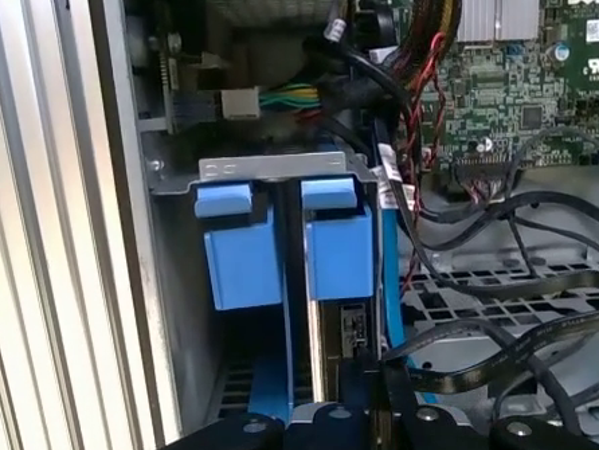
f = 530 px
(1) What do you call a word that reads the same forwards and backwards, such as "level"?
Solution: A palindrome
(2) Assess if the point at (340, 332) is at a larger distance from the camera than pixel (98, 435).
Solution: Nope
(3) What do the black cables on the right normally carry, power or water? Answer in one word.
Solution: Power
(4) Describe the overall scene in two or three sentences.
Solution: The photo looks into an open computer case, with a metal frame, a green circuit board and many loose cables. Two bright blue plastic parts sit side by side beneath a metal bracket near the middle. A pale ribbed surface runs along the left, and dark gripper parts show at the bottom edge.
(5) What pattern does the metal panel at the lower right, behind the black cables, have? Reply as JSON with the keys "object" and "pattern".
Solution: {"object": "metal panel", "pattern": "grid of holes"}
